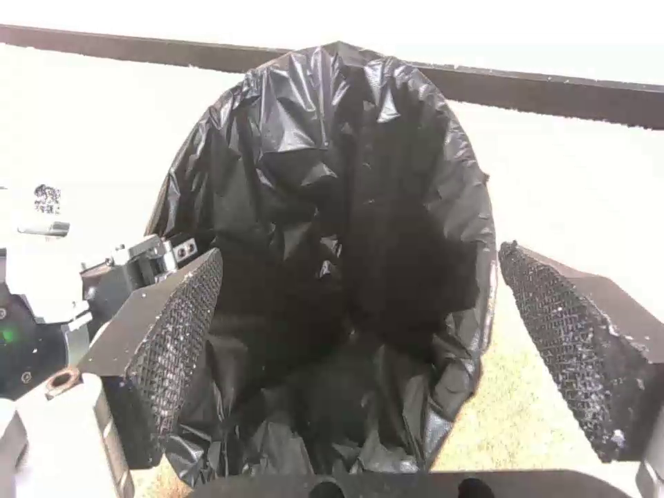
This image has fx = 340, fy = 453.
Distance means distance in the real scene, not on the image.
The direct distance between point column 427, row 64 and point column 610, row 120 works out to 0.27 metres.
The z-distance from the camera to point column 402, row 48 is 0.56 metres.
The estimated depth of point column 427, row 64 from the camera is 0.55 metres.
From the viewpoint of this photo, point column 250, row 52 is 0.66 metres away.
Looking through the camera, point column 610, row 120 is about 0.48 metres away.
